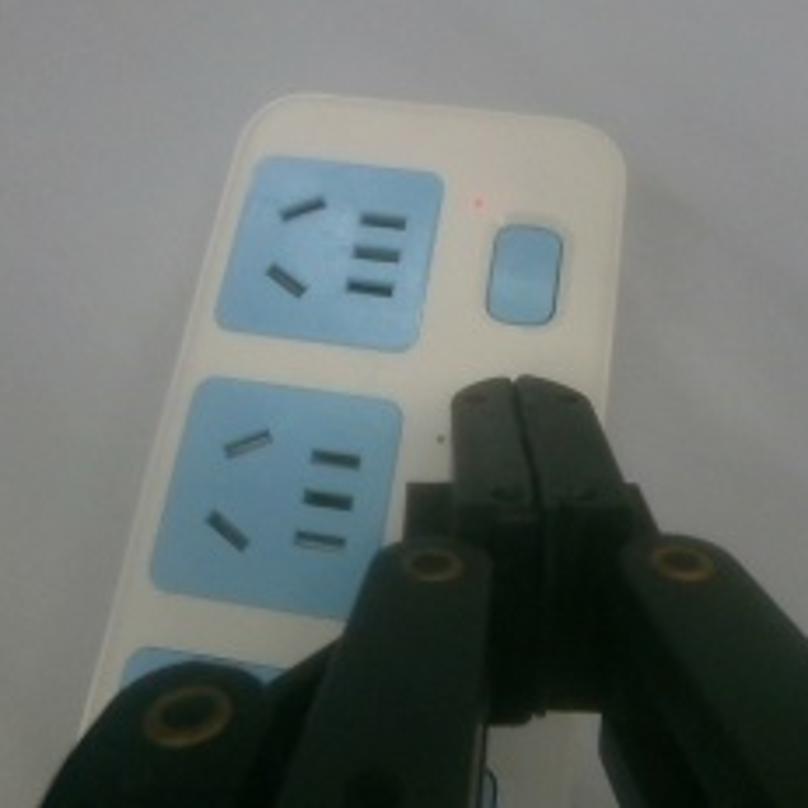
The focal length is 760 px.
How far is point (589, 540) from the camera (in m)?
0.077
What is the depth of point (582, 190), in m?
0.133
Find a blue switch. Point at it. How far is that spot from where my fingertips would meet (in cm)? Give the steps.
Where the fingertips would meet: at (506, 432), depth ≈ 11.2 cm
Blue switch: at (522, 274), depth ≈ 12.8 cm
Forward = object depth − fingertip depth = 12.8 − 11.2 = 1.6 cm
Right of the fingertips ≈ 0.4 cm
Down from the fingertips ≈ -2.6 cm
Straight-line distance = √(forward² + right² + down²) = √(1.6² + 0.4² + (-2.6)²) = 3.1 cm
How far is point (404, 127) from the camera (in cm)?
13.7
